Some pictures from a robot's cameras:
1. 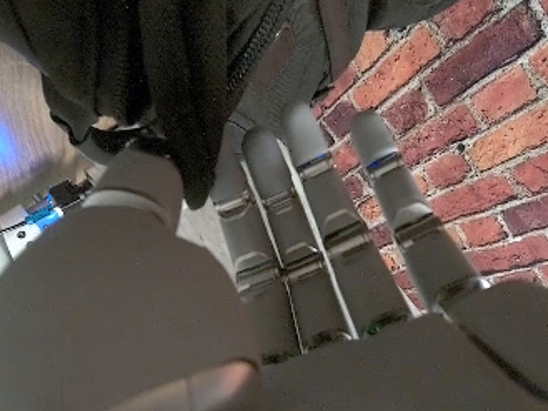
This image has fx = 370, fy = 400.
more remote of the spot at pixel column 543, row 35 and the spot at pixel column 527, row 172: spot at pixel column 527, row 172
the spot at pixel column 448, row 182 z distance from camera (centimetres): 77
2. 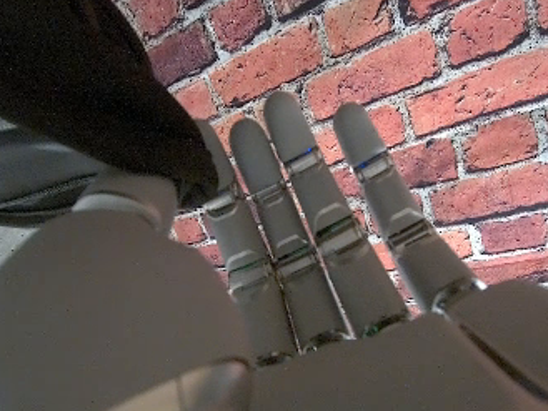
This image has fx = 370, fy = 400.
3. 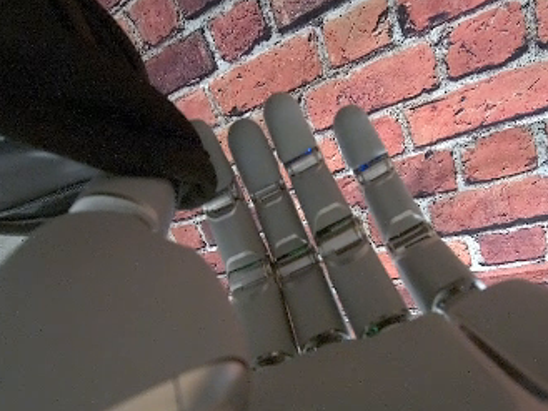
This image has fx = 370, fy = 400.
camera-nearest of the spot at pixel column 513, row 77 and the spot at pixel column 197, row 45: spot at pixel column 513, row 77
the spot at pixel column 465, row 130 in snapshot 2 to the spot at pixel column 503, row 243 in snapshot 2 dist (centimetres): 18
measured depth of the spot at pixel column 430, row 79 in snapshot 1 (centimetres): 70
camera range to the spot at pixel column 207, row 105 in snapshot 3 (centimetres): 65
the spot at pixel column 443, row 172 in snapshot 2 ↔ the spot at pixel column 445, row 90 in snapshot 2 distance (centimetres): 11
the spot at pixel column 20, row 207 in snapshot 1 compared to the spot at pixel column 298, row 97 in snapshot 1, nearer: spot at pixel column 298, row 97 in snapshot 1
